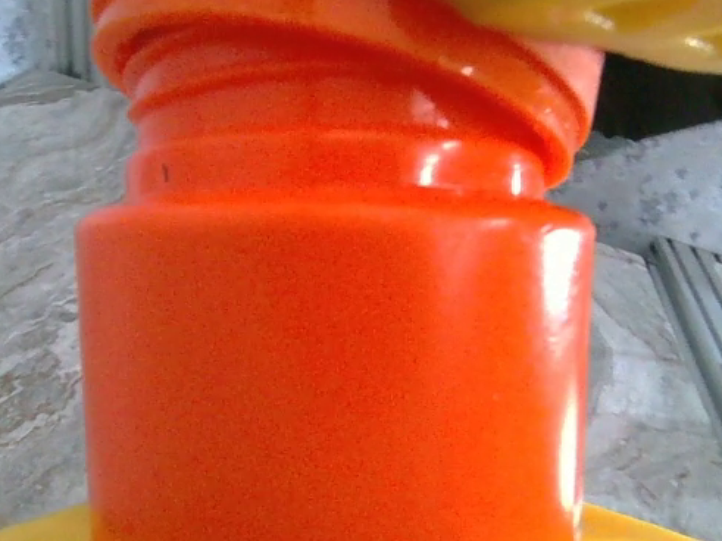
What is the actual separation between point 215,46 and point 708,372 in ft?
1.953

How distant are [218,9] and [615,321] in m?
0.565

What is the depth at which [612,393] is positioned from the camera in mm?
467

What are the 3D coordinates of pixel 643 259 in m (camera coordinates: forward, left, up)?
(0.716, -0.341, 0.013)

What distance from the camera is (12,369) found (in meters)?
0.328

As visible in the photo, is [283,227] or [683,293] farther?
[683,293]

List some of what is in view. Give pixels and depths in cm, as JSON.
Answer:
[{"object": "orange-red pill bottle", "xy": [336, 359], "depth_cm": 4.7}]

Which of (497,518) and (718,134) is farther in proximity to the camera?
(718,134)

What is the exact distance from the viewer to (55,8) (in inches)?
24.80

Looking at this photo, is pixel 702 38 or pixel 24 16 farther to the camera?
pixel 24 16

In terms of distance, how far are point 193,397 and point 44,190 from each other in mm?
492

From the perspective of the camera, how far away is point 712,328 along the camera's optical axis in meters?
0.588

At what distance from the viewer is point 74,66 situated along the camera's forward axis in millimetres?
675

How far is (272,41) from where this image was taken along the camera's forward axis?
48 mm

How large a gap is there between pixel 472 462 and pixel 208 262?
0.092 ft

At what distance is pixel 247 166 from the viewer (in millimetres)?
50

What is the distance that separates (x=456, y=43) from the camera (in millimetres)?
43

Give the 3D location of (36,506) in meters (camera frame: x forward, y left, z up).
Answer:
(0.273, 0.163, -0.118)
